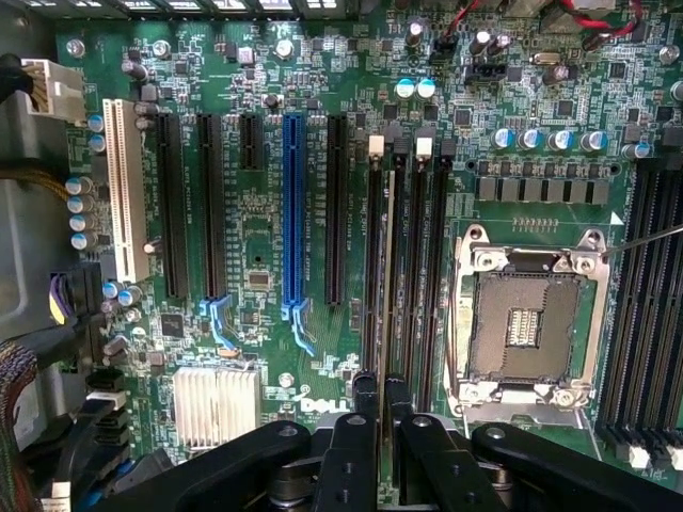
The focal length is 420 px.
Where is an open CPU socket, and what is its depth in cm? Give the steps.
Pixel: (529, 319)
Edge pixels: (449, 319), (602, 330)
Apparent size = sqrt((602 - 449)^2 + (330 - 319)^2) = 153 px
Actual size: about 7.8 cm
Depth = focal length * actual size / apparent size = 420 * 7.8 / 153 = 21.4 cm
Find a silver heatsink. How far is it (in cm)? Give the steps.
Pixel: (216, 404)
Edge pixels: (174, 407), (260, 407)
Apparent size = 260 - 174 = 86 px
Actual size: about 4.5 cm
Depth = focal length * actual size / apparent size = 420 * 4.5 / 86 = 22.0 cm
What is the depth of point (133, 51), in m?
0.195
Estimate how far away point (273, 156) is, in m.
0.202
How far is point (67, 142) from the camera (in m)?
0.206
